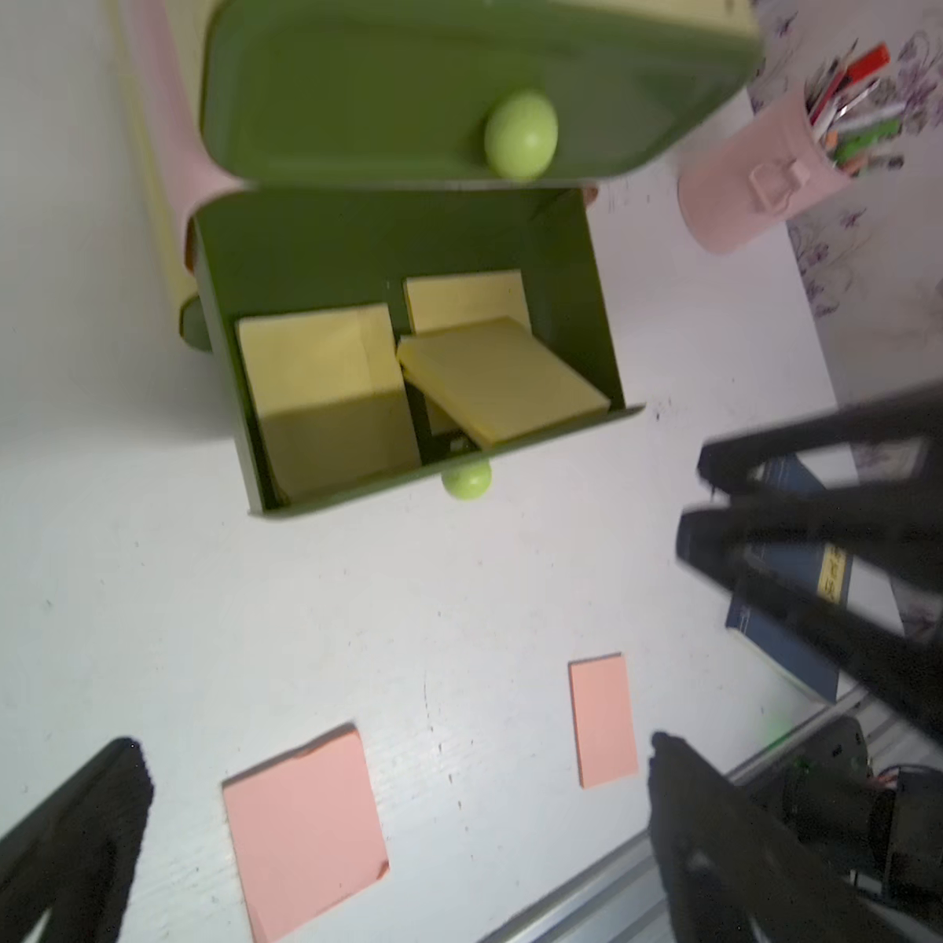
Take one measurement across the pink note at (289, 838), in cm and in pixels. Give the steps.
Actual size ~ 7.8 cm
Edge pixels: (235, 851), (378, 818)
Size in pixels = sqrt((378 - 235)**2 + (851 - 818)**2) = 147 px
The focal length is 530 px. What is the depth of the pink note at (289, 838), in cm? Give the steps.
Depth = focal length * actual size / size in pixels = 530 * 7.8 / 147 = 28.1 cm
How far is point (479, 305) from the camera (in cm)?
29.9
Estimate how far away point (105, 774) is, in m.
0.081
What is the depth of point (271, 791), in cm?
28.5
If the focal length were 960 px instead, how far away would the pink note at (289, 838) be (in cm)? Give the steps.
Depth = focal length * actual size / size in pixels = 960 * 7.8 / 147 = 50.9 cm
